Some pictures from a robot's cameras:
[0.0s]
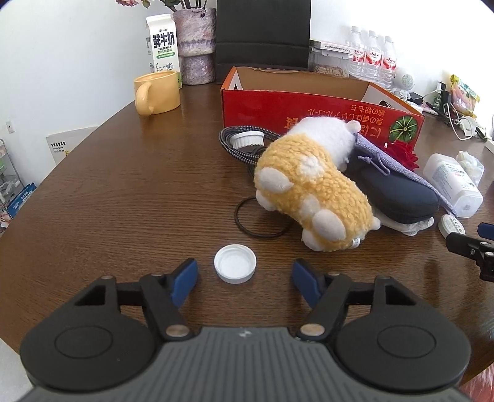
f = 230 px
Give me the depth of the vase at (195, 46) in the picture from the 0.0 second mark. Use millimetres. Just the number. 507
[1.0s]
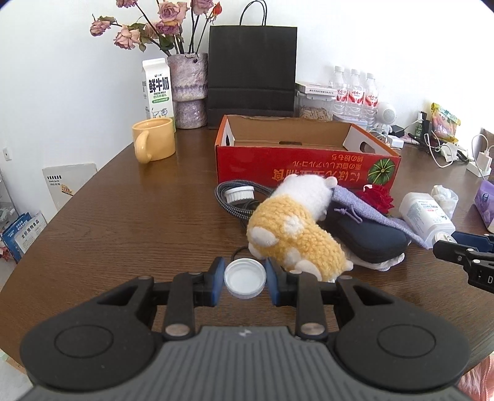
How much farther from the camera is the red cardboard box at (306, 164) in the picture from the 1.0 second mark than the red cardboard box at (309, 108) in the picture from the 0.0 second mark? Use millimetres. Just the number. 60
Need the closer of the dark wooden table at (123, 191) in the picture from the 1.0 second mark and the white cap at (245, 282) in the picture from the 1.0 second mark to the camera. white cap
